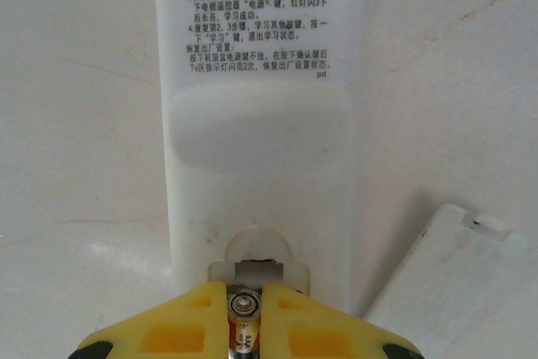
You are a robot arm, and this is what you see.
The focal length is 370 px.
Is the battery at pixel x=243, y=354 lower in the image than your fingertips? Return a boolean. true
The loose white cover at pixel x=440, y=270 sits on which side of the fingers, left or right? right
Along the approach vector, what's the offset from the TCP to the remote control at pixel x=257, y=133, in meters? 0.011 m
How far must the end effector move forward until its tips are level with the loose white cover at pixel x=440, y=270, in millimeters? 9 mm
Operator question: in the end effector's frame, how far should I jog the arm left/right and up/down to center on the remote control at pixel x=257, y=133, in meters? 0.002 m right, then 0.042 m up
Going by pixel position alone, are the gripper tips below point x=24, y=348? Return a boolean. false
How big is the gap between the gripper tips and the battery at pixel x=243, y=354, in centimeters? 1.3 cm
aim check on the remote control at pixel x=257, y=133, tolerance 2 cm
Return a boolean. false
